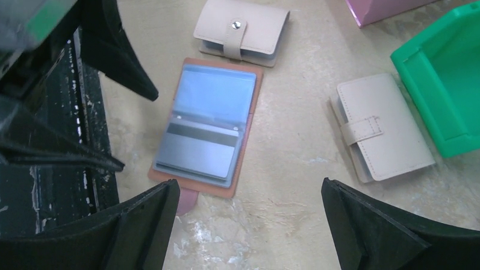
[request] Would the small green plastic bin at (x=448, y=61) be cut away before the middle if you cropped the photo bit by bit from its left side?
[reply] no
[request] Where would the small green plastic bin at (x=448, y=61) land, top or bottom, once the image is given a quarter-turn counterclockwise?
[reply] top
